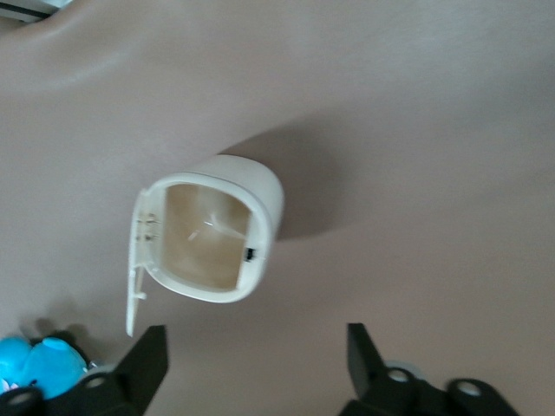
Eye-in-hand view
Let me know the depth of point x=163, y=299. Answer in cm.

about 52.0 cm

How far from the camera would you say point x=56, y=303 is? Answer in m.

about 0.559 m

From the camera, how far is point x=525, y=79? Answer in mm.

about 341 mm

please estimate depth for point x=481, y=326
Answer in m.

about 0.449 m

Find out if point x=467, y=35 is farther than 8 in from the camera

yes

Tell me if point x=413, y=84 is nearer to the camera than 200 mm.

no

